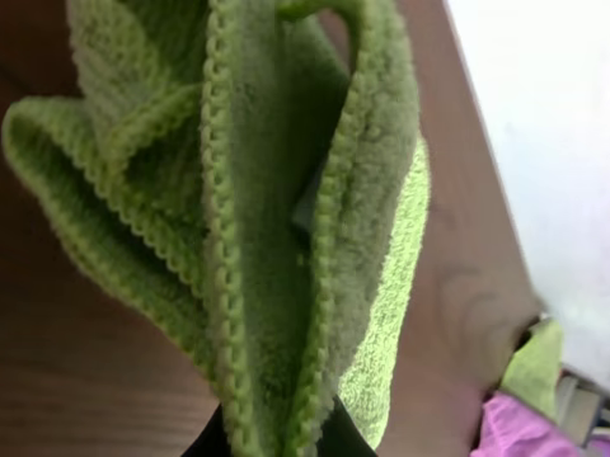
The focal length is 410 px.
> How far is the surface at (535, 352) from where the picture was taken in centimetres? Round it.
Roughly 64cm.
> The surface at (431, 76) vs the surface at (229, 185), which is nearer the lens?
The surface at (229, 185).
> How far apart, point to point, are the surface at (589, 137) and the surface at (450, 376) in centimetres? Round it.
Roughly 24cm.
> Can you tell if the surface at (589, 137) is closer to the camera than the surface at (566, 311)? (Y/N)
Y.
> What's the depth to the surface at (131, 239) in centimetres? Round it.
Roughly 8cm.
> What's the as-the-crow-flies distance from the surface at (566, 311) to the surface at (535, 352) in centimetres? Round it.
Roughly 14cm.
